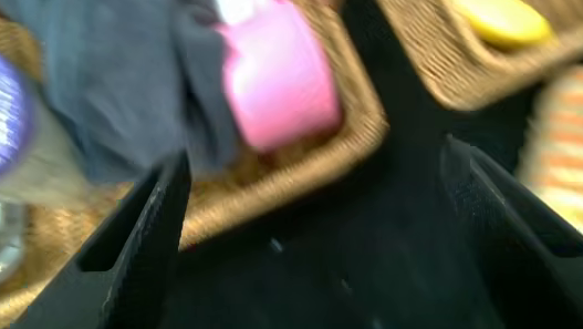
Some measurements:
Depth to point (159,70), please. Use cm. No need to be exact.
18
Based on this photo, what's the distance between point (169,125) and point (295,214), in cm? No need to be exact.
12
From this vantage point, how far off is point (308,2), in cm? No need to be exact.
23
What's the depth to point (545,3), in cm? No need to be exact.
31
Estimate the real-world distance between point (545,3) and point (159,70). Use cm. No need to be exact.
33
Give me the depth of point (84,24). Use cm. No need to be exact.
17
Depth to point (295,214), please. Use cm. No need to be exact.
26
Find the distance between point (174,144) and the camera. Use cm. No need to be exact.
19
